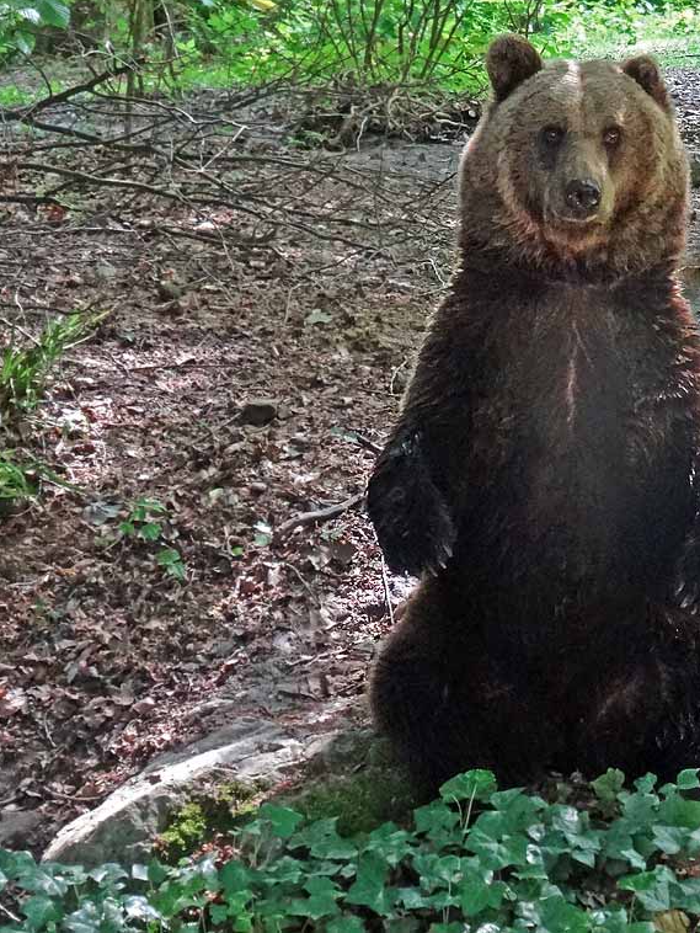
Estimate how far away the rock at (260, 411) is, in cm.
580.9
